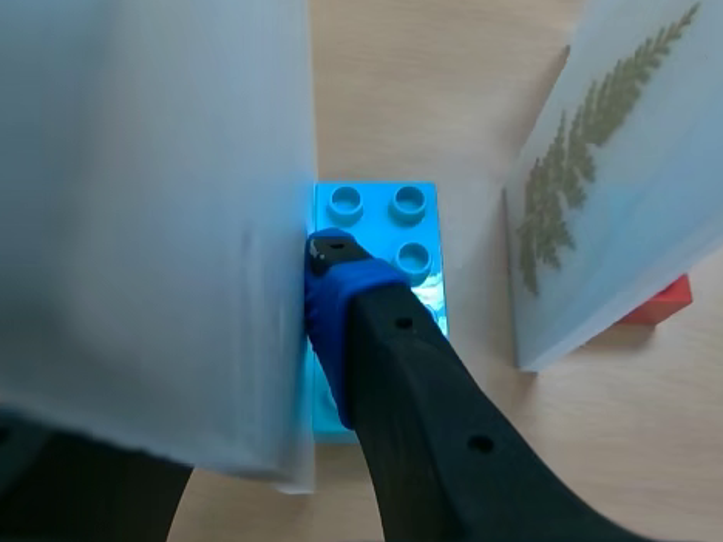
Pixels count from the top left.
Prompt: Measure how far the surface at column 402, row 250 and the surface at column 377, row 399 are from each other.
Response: 6.9 centimetres or so.

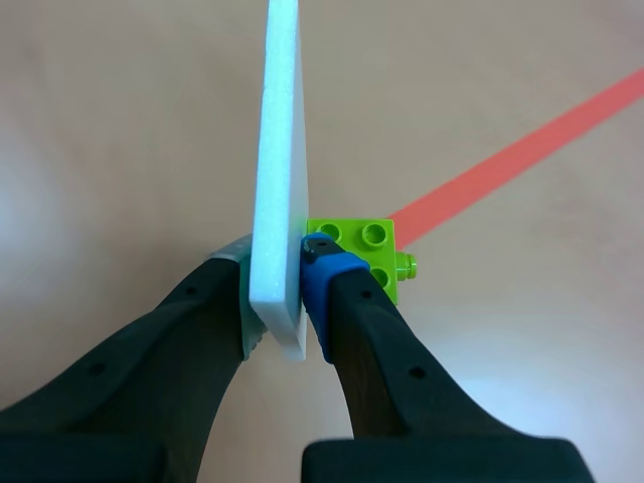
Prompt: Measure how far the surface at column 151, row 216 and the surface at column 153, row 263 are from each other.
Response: 2.7 centimetres or so.

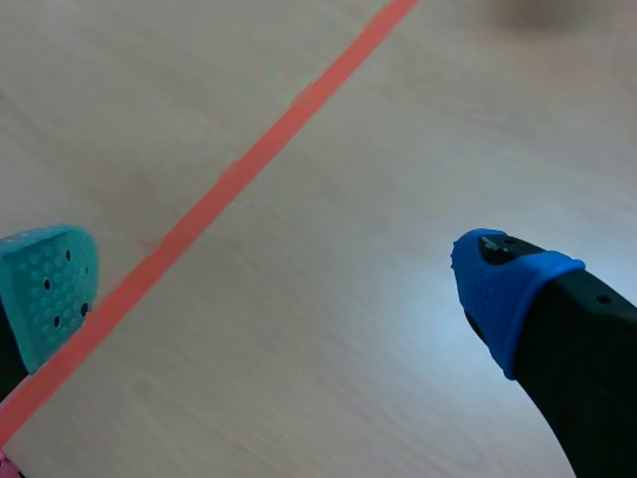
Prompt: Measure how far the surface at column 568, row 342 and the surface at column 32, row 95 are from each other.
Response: 45.0 centimetres or so.

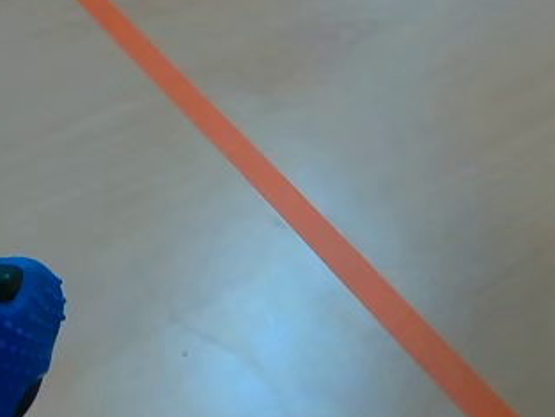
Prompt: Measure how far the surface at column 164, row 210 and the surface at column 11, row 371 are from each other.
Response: 29.4 centimetres or so.

